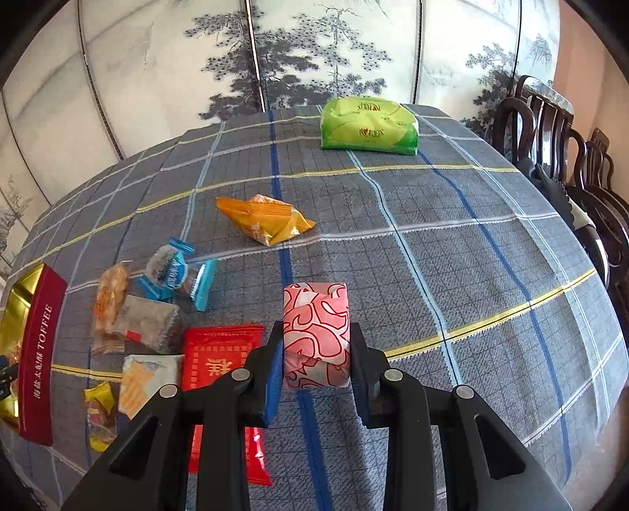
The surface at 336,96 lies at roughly fifty-seven centimetres from the camera.
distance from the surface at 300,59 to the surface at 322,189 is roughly fifty centimetres
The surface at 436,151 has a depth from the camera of thirty-one centimetres.
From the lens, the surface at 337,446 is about twelve centimetres away.
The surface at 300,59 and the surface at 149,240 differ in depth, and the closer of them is the surface at 149,240.
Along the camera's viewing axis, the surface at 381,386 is seven centimetres out.
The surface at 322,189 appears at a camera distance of twenty-five centimetres.
